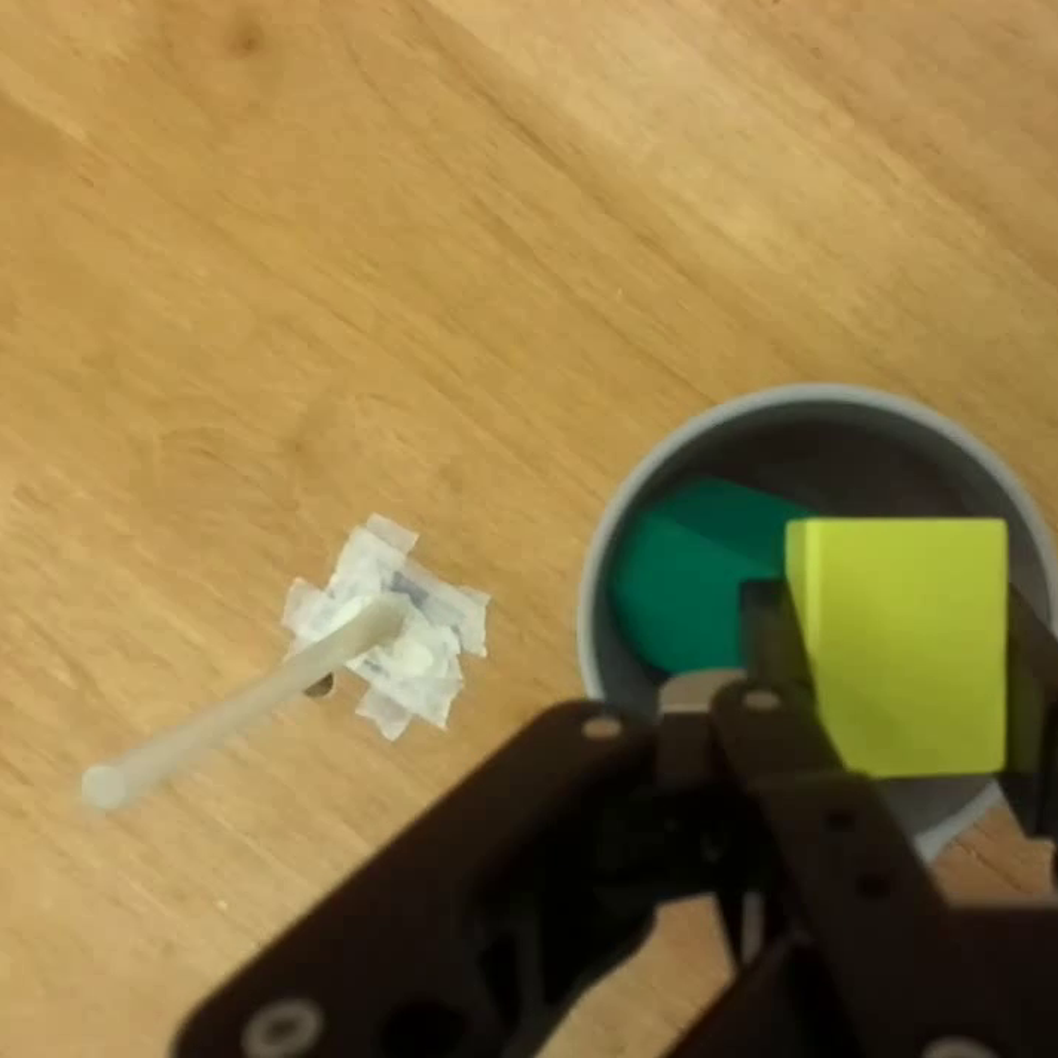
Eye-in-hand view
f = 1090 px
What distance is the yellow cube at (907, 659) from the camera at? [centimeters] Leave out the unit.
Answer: 15.1
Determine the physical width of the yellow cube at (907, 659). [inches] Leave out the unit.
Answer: 1.1
